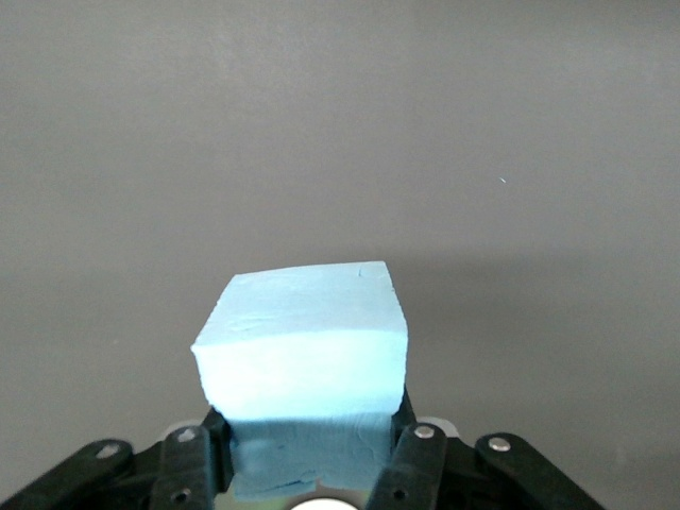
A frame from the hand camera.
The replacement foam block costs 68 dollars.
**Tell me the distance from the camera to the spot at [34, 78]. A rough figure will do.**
46 cm

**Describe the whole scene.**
A pale blue, foam-like block sits between the black fingers of a gripper at the bottom of the view. A bright light shines on its near face, and the background is a plain grey surface with little else on it.

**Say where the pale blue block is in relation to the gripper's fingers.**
Between the two black fingers

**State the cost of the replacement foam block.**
68 dollars

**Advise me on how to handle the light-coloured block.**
Hold it with a gentle, even grip, since it looks like soft foam that could dent or tear.

